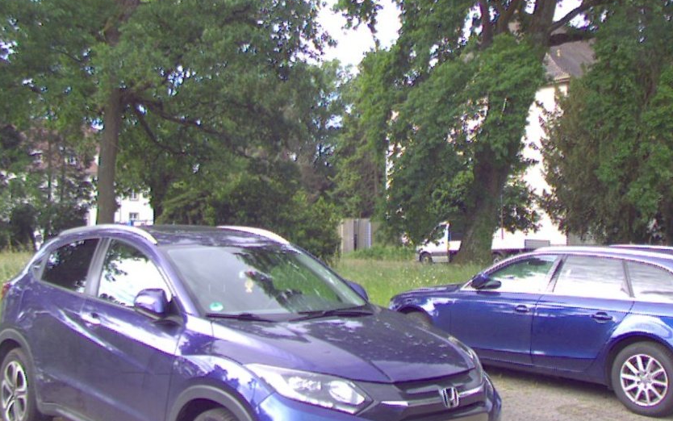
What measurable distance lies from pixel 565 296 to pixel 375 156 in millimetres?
22453

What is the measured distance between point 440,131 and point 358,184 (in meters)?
45.7

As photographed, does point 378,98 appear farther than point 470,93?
Yes

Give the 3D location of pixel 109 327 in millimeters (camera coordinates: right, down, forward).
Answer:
(-1432, 711, 4946)

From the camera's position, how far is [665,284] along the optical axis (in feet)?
24.9

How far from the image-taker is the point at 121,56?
18.1m

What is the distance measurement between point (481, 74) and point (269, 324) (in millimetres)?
19453

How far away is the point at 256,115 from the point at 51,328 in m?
22.3

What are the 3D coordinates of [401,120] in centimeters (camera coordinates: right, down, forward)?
(222, -300, 2809)

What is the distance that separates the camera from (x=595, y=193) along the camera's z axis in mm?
43455

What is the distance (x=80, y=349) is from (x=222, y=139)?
22484 mm

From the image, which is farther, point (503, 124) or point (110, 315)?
point (503, 124)

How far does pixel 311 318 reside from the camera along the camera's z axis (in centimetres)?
460

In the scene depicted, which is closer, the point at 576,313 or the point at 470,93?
the point at 576,313

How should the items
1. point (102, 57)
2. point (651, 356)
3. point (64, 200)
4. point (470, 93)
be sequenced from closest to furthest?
point (651, 356) < point (102, 57) < point (470, 93) < point (64, 200)

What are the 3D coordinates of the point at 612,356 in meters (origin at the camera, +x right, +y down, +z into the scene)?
(2.56, 1.31, 7.59)

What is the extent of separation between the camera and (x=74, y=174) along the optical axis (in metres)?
45.5

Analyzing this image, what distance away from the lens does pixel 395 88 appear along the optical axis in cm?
3055

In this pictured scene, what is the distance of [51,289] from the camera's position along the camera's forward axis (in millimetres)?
5692

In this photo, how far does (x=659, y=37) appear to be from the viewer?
22630 millimetres

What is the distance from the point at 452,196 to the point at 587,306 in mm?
38493

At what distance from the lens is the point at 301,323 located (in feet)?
14.3

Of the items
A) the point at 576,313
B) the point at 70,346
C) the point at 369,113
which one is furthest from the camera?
the point at 369,113
